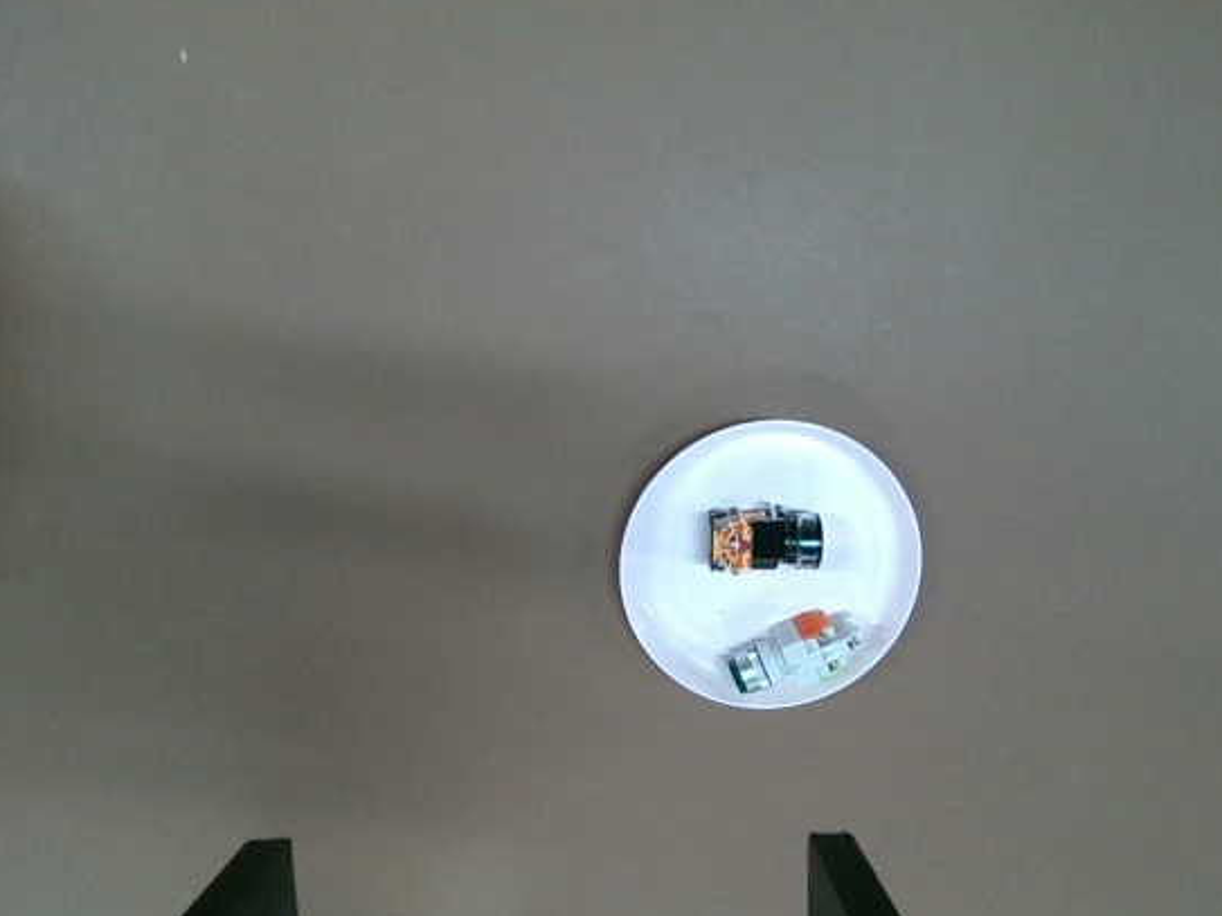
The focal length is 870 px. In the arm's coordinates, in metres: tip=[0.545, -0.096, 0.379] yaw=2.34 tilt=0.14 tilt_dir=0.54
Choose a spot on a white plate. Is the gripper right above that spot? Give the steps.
White plate: at (689, 611)
Spot straight below the gripper: (603, 477)
Gap right in the image ≈ 0.054 m
Gap up in the image ≈ -0.085 m
Image right, in the arm's axes = (cos(yaw), sin(yaw)) = (cos(2.34), sin(2.34)) = (-0.696, 0.718)
Image up, in the arm's axes = (-sin(yaw), cos(yaw)) = (-0.718, -0.696)
Move = gap right * image right + gap up * image up = 0.054 * (-0.696, 0.718) + (-0.085) * (-0.718, -0.696) = (0.023, 0.098) m
Goal = tip + move = (0.545, -0.096) + (0.023, 0.098) = (0.568, 0.002) m
Distance to move = sqrt(0.023^2 + 0.098^2) = 0.101 m
Lined up (within 0.02 m)? 0.101 >= 0.02, so no
